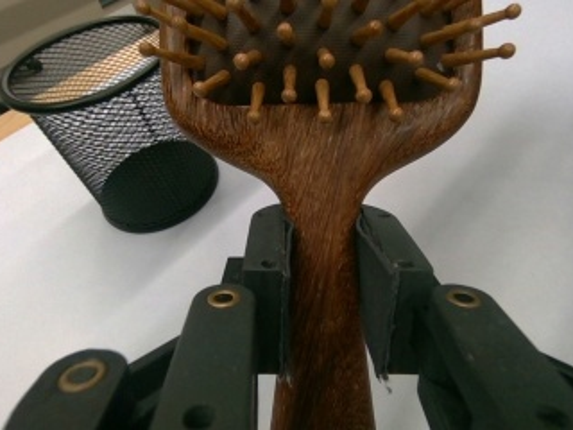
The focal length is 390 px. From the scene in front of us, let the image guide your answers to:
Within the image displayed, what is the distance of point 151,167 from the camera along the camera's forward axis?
0.700 ft

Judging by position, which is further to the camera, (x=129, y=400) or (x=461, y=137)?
(x=461, y=137)

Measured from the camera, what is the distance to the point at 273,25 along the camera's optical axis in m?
0.08

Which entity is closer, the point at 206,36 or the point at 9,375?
the point at 206,36

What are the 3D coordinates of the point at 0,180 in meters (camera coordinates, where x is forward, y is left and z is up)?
(0.303, 0.227, 0.028)

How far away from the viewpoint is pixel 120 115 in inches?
7.26

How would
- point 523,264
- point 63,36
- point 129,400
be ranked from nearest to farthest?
point 129,400 < point 523,264 < point 63,36

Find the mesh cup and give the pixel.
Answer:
(117,135)

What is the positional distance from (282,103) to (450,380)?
6.2 cm

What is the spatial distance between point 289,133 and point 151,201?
0.544 ft

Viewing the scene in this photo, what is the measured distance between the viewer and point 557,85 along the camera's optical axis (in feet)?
0.92

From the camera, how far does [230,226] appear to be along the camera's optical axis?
23.8cm

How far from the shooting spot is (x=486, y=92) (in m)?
0.28

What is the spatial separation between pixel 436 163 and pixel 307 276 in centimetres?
19.0

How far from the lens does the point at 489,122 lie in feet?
0.87

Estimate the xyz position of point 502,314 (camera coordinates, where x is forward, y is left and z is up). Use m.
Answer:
(0.064, -0.035, -0.016)

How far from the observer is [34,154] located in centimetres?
31.8
